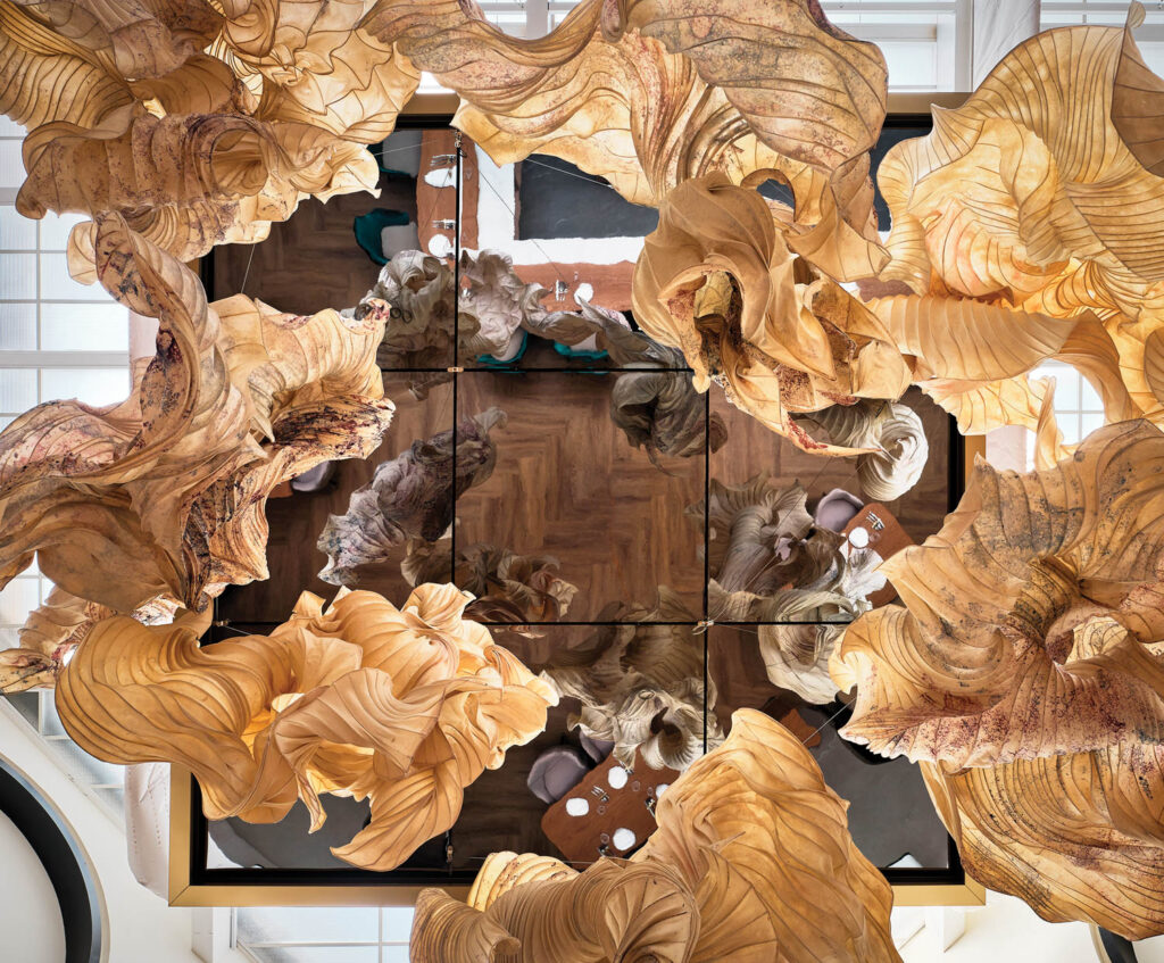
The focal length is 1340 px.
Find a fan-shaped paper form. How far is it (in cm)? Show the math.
Pixel: (316, 711)
Opposite edges: (57, 700), (542, 721)
Size in pixels = √((542 - 57)² + (721 - 700)²) = 485 px
Actual size ≈ 146.3 cm
Distance from the camera = focal length × actual size / size in pixels = 1340 × 146.3 / 485 = 404.2 cm
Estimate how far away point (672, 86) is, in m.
3.845
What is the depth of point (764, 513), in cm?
549.4
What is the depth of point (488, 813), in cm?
565.1
